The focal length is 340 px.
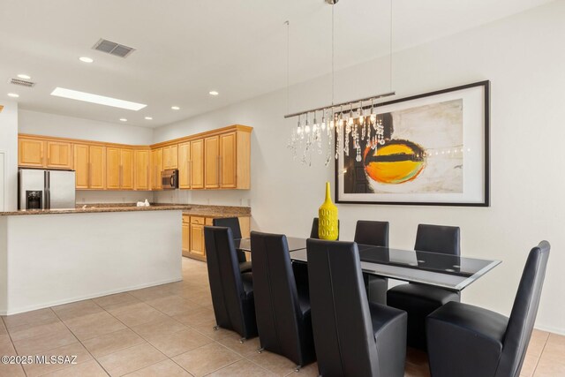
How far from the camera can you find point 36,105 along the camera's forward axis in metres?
6.29

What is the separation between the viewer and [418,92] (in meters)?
3.84

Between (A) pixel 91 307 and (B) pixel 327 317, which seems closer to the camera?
(B) pixel 327 317

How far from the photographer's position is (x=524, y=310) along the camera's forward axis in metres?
1.80

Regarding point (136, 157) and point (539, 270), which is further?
point (136, 157)

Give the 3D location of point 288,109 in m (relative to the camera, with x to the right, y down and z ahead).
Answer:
(0.09, -1.24, 5.27)

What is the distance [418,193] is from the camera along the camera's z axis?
12.5 ft

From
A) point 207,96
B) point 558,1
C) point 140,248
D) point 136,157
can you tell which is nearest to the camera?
point 558,1

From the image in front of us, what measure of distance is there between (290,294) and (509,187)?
2.44 m

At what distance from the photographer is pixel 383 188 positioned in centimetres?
411

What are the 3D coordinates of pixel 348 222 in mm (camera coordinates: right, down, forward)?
(880, 449, 4488)

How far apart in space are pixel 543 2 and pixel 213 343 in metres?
4.20

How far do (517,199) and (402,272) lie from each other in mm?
1876

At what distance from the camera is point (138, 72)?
4.62 meters

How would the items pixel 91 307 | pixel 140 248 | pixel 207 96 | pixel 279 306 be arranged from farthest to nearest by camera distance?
pixel 207 96 → pixel 140 248 → pixel 91 307 → pixel 279 306

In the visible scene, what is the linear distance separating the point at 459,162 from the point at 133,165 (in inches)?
276

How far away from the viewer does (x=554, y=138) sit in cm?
302

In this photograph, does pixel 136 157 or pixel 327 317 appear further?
pixel 136 157

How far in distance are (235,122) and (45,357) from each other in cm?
453

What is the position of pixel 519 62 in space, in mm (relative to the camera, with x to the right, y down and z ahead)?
(2265, -1206, 3205)

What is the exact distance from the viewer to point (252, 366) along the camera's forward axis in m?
2.44

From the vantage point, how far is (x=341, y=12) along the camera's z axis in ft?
10.3

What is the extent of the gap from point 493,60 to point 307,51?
1946 millimetres
